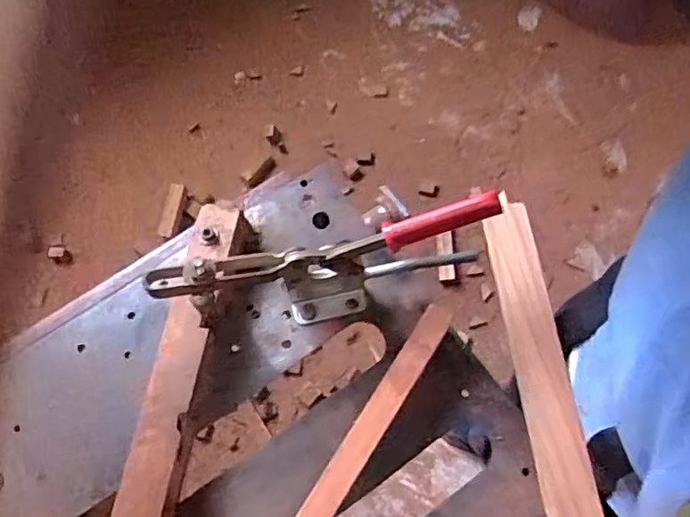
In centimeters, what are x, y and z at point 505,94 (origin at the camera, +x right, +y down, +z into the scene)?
(43.6, -44.3, 162.8)

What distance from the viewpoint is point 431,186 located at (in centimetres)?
152.8

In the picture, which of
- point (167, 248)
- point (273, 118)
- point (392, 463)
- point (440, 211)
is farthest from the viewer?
point (273, 118)

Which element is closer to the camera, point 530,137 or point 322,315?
point 322,315

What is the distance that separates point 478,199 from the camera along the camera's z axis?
18.07 inches

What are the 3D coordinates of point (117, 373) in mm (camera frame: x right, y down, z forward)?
(-211, 106, 556)

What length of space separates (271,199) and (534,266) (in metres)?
0.27

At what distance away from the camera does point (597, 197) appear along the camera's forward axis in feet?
4.84

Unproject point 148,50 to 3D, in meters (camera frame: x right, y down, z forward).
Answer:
(-0.553, -0.586, 1.692)

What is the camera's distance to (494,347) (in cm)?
135.7

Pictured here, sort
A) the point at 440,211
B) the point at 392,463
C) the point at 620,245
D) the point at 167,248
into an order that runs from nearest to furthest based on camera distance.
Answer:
the point at 440,211
the point at 392,463
the point at 167,248
the point at 620,245

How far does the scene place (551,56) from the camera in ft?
5.62

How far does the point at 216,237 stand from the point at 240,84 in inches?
48.43

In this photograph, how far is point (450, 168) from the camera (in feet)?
5.08

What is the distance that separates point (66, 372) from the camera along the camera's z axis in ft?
1.81

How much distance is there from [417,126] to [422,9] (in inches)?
16.60

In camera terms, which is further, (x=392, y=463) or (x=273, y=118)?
(x=273, y=118)

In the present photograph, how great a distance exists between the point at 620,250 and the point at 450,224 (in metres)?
1.14

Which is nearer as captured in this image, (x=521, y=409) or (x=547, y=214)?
(x=521, y=409)

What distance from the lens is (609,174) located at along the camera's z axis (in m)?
1.50

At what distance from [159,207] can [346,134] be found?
0.52m

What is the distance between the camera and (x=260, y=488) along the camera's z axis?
1.645 feet

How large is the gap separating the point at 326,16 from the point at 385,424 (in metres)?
1.50
